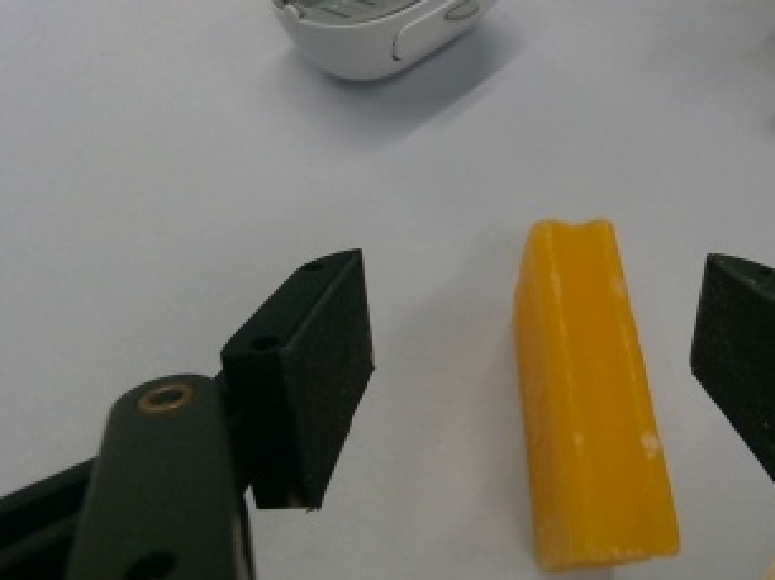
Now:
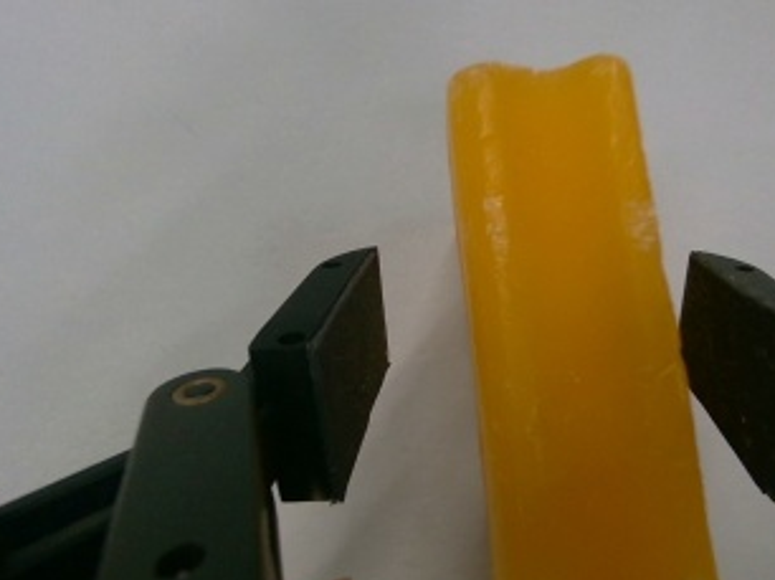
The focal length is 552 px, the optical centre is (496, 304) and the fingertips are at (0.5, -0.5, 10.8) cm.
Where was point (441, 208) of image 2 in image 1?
[504, 308]
